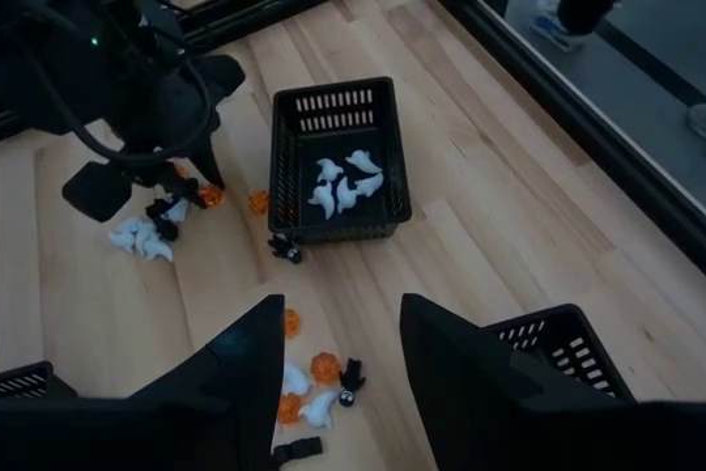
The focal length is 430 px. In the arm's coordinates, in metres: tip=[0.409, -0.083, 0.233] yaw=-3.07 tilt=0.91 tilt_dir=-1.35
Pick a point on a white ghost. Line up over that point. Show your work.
White ghost: pixel (315, 410)
Going straight down, the gripper lands at: (381, 425)
Offset right in the image: about -0.046 m
Offset up in the image: about 0.010 m
Image right, in the arm's axes = (cos(yaw), sin(yaw)) = (cos(-3.07), sin(-3.07)) = (-0.997, -0.072)
Image up, in the arm's axes = (-sin(yaw), cos(yaw)) = (0.072, -0.997)
Move = offset right * image right + offset up * image up = -0.046 * (-0.997, -0.072) + 0.010 * (0.072, -0.997) = (0.047, -0.007) m
Goal = tip + move = (0.409, -0.083) + (0.047, -0.007) = (0.456, -0.090) m
Distance to move = sqrt(0.047^2 + (-0.007)^2) = 0.048 m
Lined up to begin with (within 0.02 m)? 0.048 >= 0.02, so no
